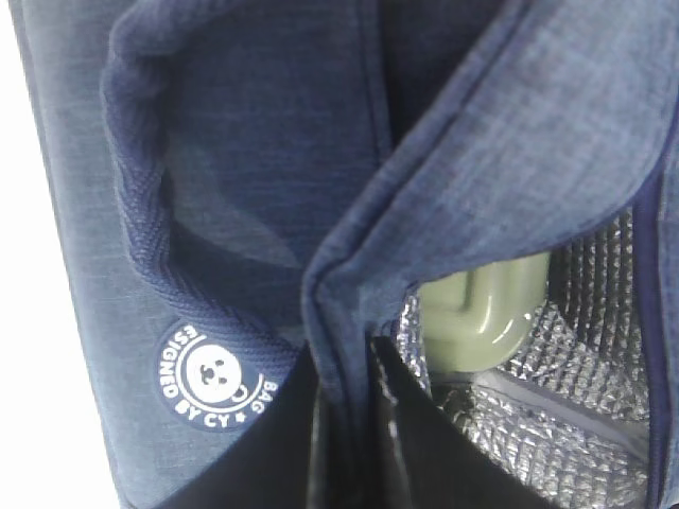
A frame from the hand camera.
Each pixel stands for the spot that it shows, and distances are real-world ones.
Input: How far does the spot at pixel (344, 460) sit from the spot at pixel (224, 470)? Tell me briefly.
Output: Estimated: 3.3 cm.
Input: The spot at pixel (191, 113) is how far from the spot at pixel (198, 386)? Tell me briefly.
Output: It comes to 7.6 cm.
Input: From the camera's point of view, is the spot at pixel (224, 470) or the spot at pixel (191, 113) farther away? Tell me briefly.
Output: The farther one is the spot at pixel (191, 113).
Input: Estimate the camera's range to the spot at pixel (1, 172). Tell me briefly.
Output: 21.1 cm, roughly.
